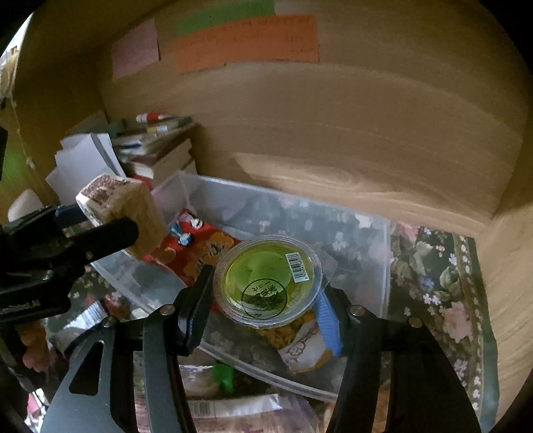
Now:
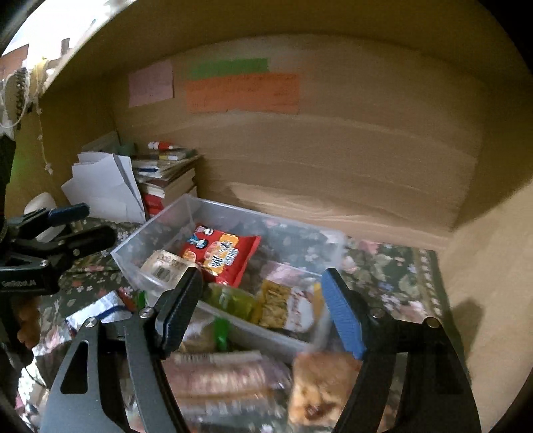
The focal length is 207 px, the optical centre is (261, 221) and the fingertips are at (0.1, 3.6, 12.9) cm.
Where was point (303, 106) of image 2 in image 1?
[322, 52]
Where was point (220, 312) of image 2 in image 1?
[220, 350]
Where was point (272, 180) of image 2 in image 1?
[286, 147]
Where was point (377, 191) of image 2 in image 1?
[415, 162]
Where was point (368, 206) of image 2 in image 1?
[404, 181]
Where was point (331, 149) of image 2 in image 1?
[359, 107]
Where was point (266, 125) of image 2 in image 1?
[274, 80]
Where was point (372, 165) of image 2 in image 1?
[409, 130]
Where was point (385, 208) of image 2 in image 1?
[424, 184]
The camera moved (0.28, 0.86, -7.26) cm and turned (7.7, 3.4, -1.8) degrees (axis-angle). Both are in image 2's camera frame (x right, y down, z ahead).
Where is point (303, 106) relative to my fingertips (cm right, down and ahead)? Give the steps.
Same point in image 1: (322, 52)
Lens distortion: too large to triangulate
Depth by eye: about 25.9 cm
Right of the camera: about 6.1 cm
Down from the camera: about -16.5 cm
From the fingertips = (right, down, depth) - fingertips = (6.1, -16.5, 25.9) - (0.1, 3.6, 12.9) = (6.0, -20.1, 13.0) cm
Between the fingers? no
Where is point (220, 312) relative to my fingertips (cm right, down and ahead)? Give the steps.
Same point in image 1: (220, 350)
Lens distortion: too large to triangulate
Depth by eye: about 15.7 cm
Right of the camera: about -3.4 cm
Down from the camera: about 7.6 cm
From the fingertips = (right, down, depth) - fingertips = (-3.4, 7.6, 15.7) - (0.1, 3.6, 12.9) = (-3.5, 4.0, 2.8) cm
Between the fingers? no
